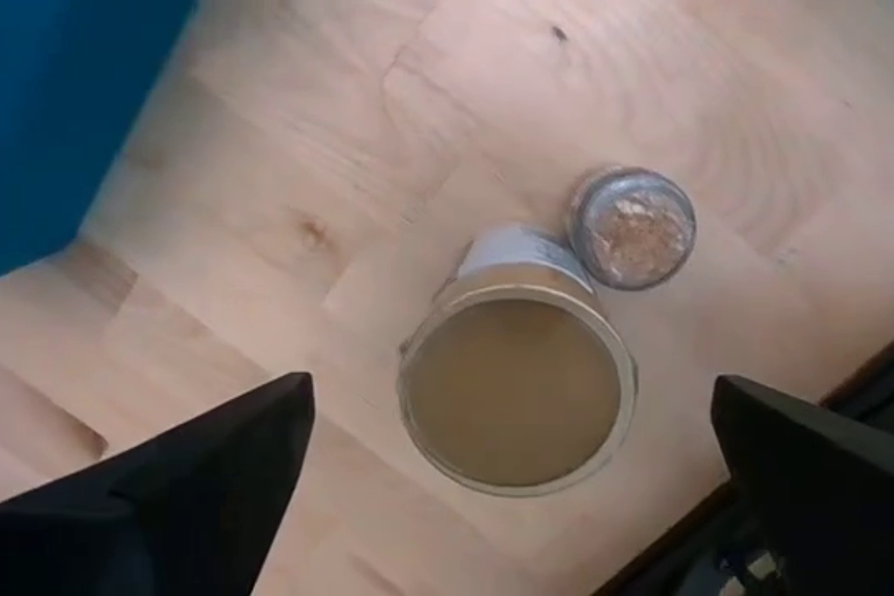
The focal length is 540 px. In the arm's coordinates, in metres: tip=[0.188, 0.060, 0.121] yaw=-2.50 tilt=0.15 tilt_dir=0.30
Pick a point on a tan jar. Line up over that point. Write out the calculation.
Tan jar: pixel (517, 389)
Spot straight below the gripper: (520, 344)
Error right in the image: about 0.000 m
Error up in the image: about -0.012 m
Image right, in the arm's axes = (cos(yaw), sin(yaw)) = (cos(-2.50), sin(-2.50)) = (-0.801, -0.598)
Image up, in the arm's axes = (-sin(yaw), cos(yaw)) = (0.598, -0.801)
Move = error right * image right + error up * image up = 0.000 * (-0.801, -0.598) + (-0.012) * (0.598, -0.801) = (-0.007, 0.010) m
Target = tip + move = (0.188, 0.060) + (-0.007, 0.010) = (0.181, 0.070) m
Distance to move = sqrt((-0.007)^2 + 0.010^2) = 0.012 m
Lined up before the move (within 0.02 m)? 0.012 < 0.02, so yes
